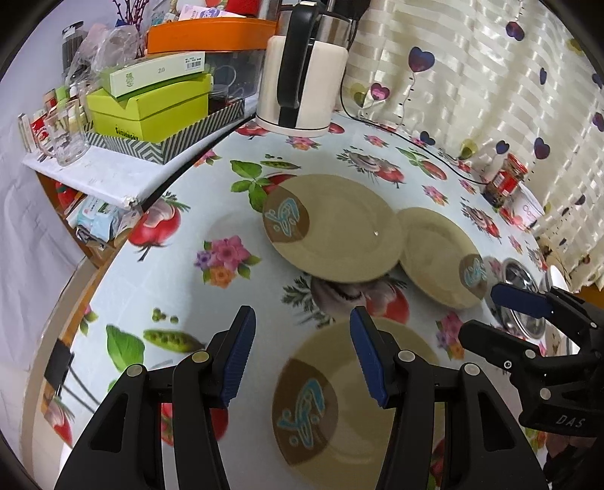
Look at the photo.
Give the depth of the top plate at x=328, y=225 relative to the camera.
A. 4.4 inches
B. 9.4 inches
B. 9.4 inches

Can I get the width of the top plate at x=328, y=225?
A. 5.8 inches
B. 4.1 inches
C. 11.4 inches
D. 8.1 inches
A. 5.8 inches

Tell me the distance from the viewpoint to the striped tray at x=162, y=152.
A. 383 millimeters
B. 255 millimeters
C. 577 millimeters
B. 255 millimeters

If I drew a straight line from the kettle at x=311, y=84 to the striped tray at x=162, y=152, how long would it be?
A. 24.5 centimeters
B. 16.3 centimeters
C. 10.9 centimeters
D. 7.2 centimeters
A. 24.5 centimeters

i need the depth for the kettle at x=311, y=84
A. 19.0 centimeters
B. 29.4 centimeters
B. 29.4 centimeters

